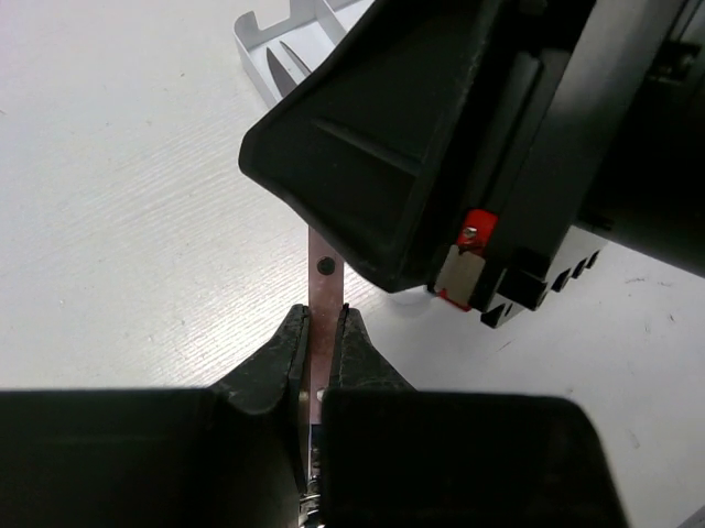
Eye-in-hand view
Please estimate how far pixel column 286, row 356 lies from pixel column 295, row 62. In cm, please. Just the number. 33.5
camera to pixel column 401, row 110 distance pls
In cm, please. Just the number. 8.9
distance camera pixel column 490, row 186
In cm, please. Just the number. 7.8
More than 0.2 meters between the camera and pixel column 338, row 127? No.
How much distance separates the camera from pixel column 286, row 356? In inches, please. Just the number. 3.8
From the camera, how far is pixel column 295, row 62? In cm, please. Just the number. 36.7
